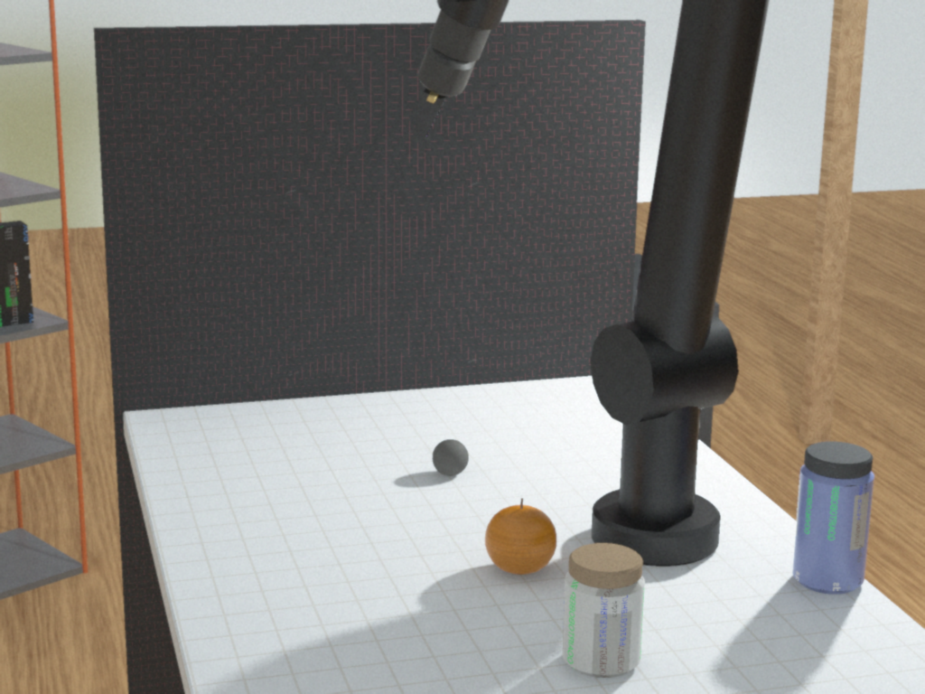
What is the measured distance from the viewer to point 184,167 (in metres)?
1.863

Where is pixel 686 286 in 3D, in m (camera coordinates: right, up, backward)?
(0.201, 0.054, -1.462)

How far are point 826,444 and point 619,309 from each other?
0.608 m

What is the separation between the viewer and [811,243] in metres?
5.712

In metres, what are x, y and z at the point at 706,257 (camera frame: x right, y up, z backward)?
(0.219, 0.080, -1.454)

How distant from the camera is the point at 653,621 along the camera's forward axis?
1.424m

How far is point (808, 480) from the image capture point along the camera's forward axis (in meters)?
1.460

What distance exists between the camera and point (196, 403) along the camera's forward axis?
1949 millimetres

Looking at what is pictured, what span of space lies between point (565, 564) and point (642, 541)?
76 mm

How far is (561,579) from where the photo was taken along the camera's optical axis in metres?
1.502

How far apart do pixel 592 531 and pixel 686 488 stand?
105 millimetres

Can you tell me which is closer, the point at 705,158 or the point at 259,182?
the point at 705,158

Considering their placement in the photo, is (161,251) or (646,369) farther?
(161,251)

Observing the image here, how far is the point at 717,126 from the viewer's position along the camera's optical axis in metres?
1.400

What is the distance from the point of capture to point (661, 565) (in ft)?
5.020

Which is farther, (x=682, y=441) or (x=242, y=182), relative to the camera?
(x=242, y=182)

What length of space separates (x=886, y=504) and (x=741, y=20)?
2.259m
